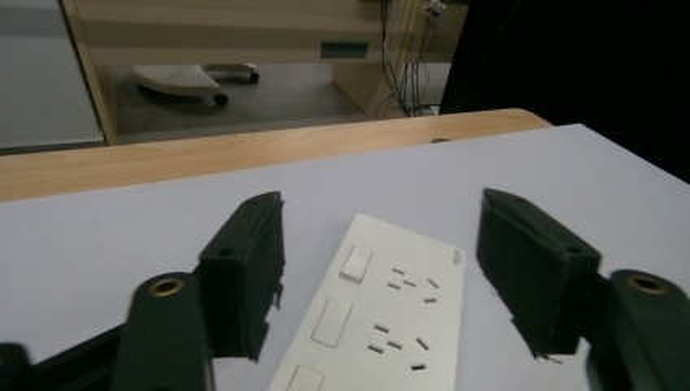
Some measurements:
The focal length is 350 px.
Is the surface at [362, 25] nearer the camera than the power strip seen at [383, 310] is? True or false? false
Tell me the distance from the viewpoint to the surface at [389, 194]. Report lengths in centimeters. 32.8 cm
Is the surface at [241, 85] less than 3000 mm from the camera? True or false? true
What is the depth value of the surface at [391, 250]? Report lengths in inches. 9.5 in
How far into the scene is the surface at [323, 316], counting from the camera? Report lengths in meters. 0.193 m
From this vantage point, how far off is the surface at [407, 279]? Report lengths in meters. 0.223 m
